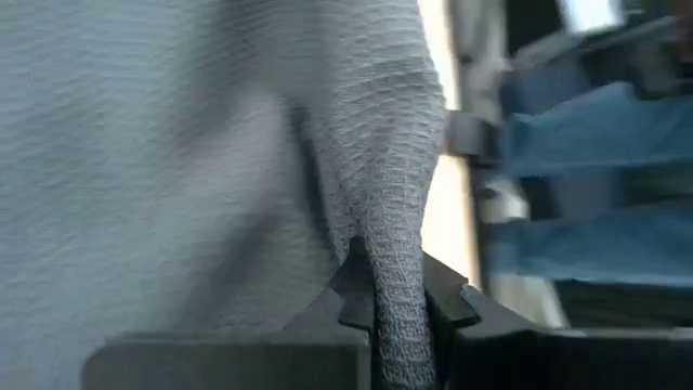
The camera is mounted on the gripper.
What distance is the point at (274, 237) from the camera at, in m? Leave out the unit.

0.116

Distance between the point at (389, 80) and the point at (77, 158) please
Measure in m. Leave out the unit.

0.089

What's the distance to the point at (77, 158) from the camera position, in m? Leave out the unit.

0.095

How much farther into the scene does the point at (300, 270) lie than the point at (148, 320), in m? Leave out the unit.

0.020

What is the depth value of the point at (389, 80), in m? Leave out the unit.

0.100

Tell me if the point at (207, 194) is nearer to the camera than 0.2 metres.

yes

How far back from the lens is the point at (158, 312), in m? Leave out the unit.

0.098

